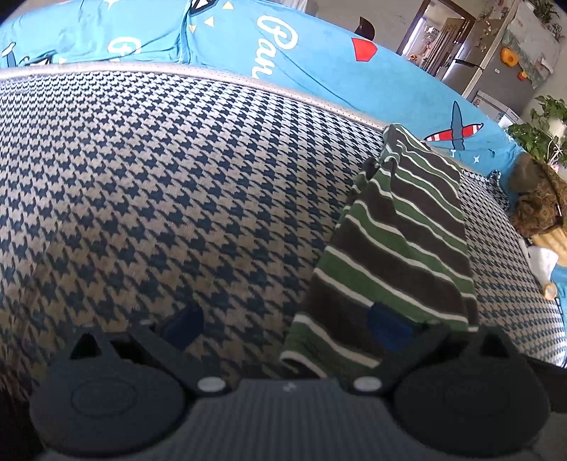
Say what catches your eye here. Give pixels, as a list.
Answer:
- leafy houseplant [542, 131]

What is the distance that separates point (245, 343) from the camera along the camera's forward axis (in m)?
0.153

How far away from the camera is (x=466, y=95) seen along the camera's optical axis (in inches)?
58.51

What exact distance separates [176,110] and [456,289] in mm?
393

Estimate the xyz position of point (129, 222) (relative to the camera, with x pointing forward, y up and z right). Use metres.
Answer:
(0.178, 0.017, -0.124)

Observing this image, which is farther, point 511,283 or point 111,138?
point 511,283

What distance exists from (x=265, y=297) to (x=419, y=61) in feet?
17.333

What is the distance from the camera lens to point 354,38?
390 mm

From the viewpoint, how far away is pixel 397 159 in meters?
0.337

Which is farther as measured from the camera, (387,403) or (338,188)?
(338,188)

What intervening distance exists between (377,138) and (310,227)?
297 mm

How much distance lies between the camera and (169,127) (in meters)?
0.268

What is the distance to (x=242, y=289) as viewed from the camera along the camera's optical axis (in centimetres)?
17.7

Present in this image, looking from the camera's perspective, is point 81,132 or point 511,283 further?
point 511,283

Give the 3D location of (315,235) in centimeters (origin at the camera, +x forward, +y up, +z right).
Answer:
(23.6, 0.8, 2.3)

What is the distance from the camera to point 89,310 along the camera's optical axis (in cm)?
12.7

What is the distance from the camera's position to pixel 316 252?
22.3 cm

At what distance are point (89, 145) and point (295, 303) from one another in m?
0.269
